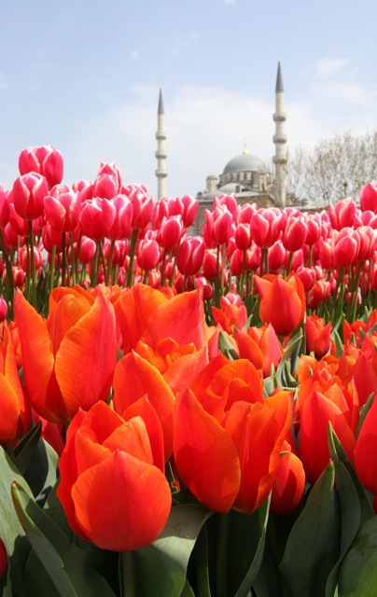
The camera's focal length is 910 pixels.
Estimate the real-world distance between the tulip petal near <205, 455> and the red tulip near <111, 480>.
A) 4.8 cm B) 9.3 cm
A
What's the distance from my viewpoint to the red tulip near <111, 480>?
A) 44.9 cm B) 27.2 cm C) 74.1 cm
A
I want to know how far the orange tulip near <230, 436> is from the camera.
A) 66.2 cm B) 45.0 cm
B
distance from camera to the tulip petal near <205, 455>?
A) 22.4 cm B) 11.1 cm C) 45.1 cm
C
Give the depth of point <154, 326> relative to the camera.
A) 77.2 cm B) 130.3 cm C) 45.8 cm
C
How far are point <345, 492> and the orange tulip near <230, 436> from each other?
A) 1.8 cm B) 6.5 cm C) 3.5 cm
B
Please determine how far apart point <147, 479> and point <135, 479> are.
0.6 cm
